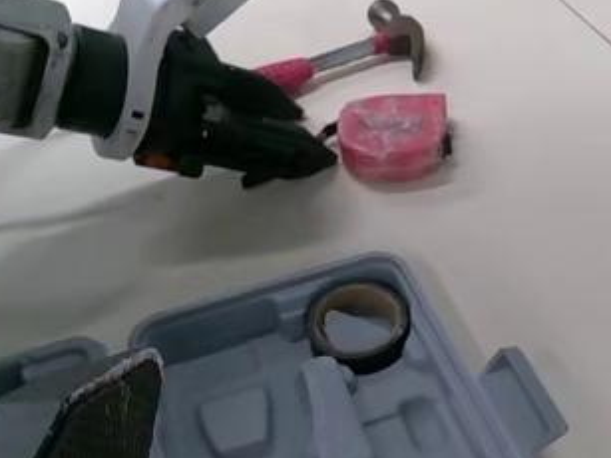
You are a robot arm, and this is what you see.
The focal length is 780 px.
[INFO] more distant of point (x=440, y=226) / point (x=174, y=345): point (x=440, y=226)
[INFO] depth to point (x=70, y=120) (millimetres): 370
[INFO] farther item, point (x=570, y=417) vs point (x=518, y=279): point (x=518, y=279)
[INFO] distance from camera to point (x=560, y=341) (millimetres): 309
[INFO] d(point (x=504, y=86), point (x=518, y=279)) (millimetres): 159
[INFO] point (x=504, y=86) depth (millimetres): 456
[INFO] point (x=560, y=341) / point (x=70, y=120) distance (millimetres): 238
